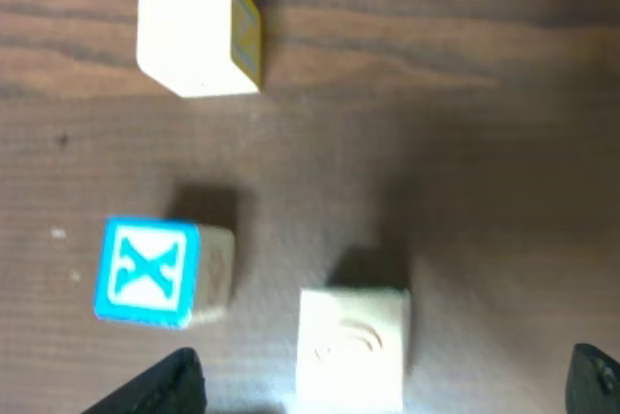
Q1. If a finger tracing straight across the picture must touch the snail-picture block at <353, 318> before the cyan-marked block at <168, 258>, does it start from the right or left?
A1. right

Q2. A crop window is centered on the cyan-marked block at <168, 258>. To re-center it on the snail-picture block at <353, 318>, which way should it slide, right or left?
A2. right

